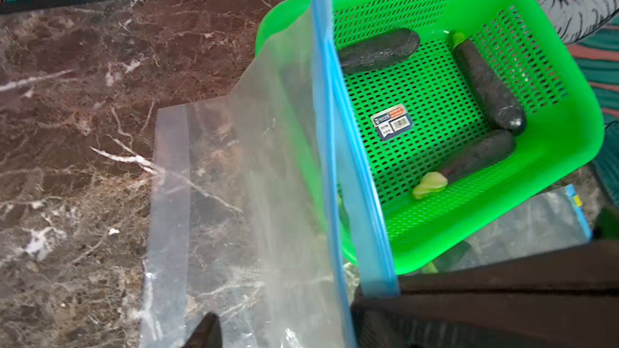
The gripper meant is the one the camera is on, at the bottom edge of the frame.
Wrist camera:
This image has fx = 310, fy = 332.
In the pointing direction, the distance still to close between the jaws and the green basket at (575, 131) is 278 mm.
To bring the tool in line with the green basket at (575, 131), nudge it right.
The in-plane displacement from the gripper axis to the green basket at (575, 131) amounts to 344 mm to the right and 56 mm down.
